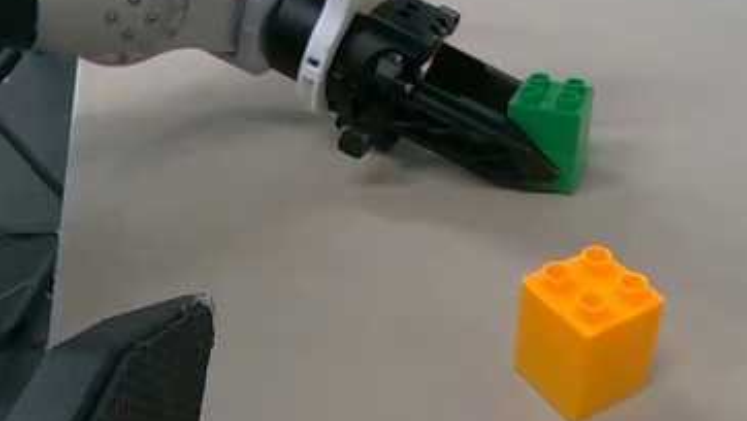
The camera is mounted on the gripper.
From the lens, the yellow cube located at x=589, y=333 is about 225 millimetres away.
The yellow cube located at x=589, y=333 measures 51 millimetres across.
